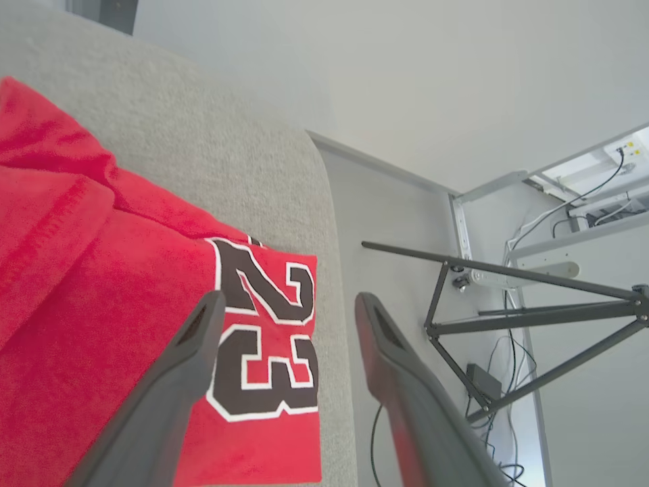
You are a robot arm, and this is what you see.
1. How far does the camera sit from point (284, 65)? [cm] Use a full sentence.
Point (284, 65) appears at a camera distance of 50.2 cm.
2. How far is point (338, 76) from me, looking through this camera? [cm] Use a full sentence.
The camera sees point (338, 76) at a depth of 53.4 cm.
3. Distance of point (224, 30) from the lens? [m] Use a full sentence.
Point (224, 30) appears at a camera distance of 0.444 m.
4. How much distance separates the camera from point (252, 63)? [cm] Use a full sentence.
The depth of point (252, 63) is 49.4 cm.
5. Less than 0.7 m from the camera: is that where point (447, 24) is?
yes
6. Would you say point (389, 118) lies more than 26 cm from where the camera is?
yes
